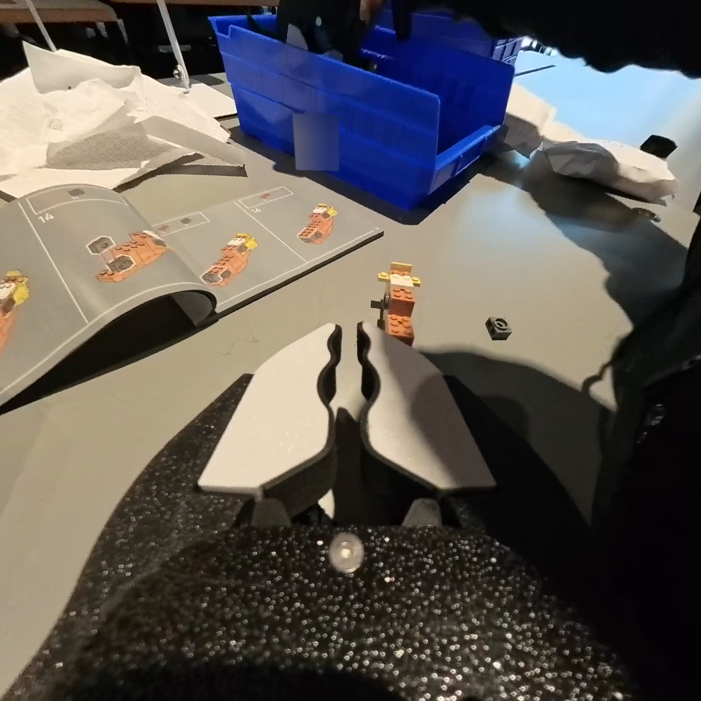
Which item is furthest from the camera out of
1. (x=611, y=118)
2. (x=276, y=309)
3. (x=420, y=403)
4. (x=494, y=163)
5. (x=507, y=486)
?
(x=611, y=118)

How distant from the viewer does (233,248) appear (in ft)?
0.835

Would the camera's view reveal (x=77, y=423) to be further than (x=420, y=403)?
Yes

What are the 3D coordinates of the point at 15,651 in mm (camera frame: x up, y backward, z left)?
(-114, -112, 127)

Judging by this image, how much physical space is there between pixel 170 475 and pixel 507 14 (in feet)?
1.391

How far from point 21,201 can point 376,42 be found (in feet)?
1.517

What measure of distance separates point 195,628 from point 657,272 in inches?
18.00

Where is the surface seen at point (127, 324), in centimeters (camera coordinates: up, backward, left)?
(1.8, -20.2, 15.2)

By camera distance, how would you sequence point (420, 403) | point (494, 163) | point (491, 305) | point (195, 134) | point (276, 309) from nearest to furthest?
1. point (420, 403)
2. point (276, 309)
3. point (491, 305)
4. point (195, 134)
5. point (494, 163)

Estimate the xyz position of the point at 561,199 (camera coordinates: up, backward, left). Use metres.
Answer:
(0.198, -0.388, -0.277)

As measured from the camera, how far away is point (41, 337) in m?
0.164

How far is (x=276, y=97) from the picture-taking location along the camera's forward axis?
0.330 m

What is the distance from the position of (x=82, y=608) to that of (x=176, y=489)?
0.79 inches

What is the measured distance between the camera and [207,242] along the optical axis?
254 mm

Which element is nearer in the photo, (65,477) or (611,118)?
(65,477)

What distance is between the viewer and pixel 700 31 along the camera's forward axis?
208 mm

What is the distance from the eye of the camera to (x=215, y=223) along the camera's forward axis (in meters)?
0.271

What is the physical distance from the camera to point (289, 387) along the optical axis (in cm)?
8.9

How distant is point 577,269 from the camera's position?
11.81 inches

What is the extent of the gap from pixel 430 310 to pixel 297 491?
20.3cm

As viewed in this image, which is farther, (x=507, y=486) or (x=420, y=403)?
(x=420, y=403)

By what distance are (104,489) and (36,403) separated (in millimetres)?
70

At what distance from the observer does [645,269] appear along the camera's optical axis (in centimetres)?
31.3
